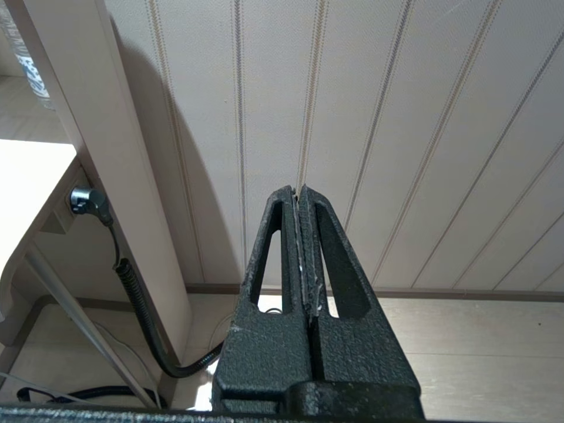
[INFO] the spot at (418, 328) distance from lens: 42.0 inches.
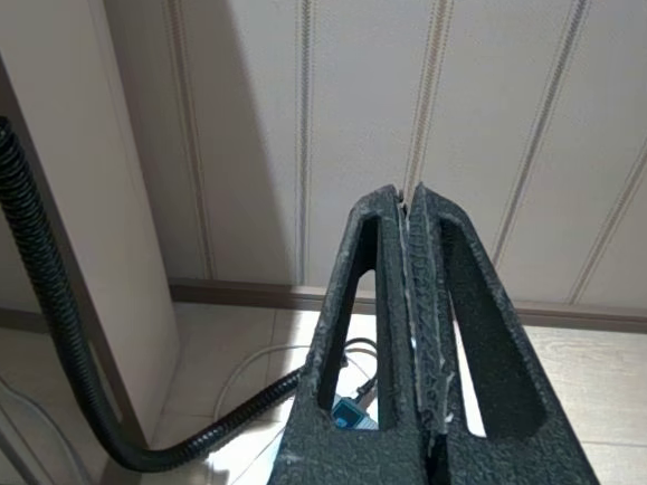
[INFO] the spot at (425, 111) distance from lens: 28.1 inches.
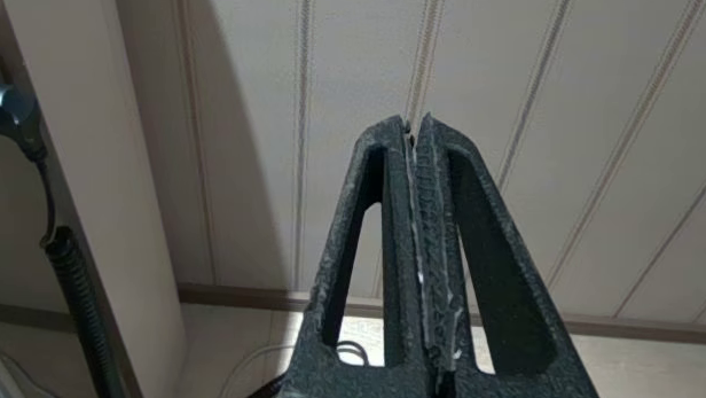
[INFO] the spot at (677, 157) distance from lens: 30.4 inches.
